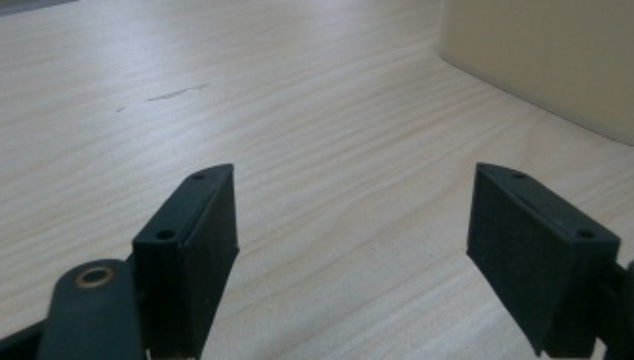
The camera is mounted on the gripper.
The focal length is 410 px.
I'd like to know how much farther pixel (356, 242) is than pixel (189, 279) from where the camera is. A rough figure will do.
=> 79 mm
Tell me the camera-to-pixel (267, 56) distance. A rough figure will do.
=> 257 mm
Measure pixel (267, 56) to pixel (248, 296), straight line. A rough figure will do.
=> 168 mm
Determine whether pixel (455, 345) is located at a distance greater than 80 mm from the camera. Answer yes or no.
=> Yes
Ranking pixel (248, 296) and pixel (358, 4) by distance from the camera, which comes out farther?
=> Pixel (358, 4)
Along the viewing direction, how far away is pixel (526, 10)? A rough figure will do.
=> 188 mm
